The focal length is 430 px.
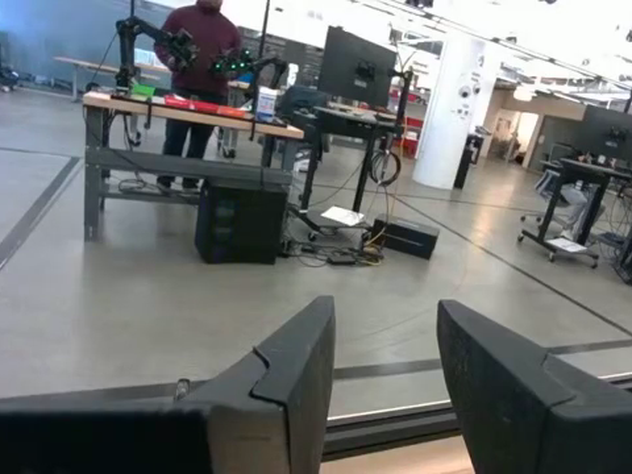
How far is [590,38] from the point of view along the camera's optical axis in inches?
170.32

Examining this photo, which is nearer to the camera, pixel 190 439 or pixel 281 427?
pixel 190 439

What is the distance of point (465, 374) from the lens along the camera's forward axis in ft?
0.277

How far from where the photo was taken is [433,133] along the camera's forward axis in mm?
4367

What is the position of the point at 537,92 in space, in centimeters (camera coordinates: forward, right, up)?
(470.0, 255.4, 166.0)

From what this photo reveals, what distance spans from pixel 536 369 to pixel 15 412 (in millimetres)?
67

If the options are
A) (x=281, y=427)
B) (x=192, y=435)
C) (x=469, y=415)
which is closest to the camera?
(x=192, y=435)

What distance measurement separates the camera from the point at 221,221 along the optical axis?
83.13 inches

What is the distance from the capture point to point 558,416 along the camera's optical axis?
54 mm

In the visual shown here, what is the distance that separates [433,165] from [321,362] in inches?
180.73

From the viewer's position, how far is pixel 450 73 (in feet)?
13.809

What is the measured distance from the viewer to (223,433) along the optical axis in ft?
0.122

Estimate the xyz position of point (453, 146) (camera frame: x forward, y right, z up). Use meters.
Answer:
(4.339, 1.437, 0.938)

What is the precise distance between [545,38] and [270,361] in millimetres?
5518

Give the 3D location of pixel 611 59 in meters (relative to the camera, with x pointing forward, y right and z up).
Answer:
(4.307, 3.172, 1.903)

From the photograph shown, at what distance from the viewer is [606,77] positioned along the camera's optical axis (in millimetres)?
4361

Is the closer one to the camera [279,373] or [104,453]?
[104,453]

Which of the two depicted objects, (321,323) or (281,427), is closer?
(281,427)

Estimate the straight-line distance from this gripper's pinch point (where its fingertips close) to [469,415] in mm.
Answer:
32

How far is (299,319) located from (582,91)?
219.31 inches

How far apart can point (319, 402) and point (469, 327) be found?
0.034 meters

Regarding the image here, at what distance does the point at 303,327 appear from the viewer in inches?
3.40

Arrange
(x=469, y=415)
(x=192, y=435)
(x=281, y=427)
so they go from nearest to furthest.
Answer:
(x=192, y=435)
(x=281, y=427)
(x=469, y=415)

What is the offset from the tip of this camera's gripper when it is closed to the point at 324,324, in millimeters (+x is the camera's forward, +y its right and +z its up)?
(-20, -17, 2)

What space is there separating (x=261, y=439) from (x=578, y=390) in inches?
1.79
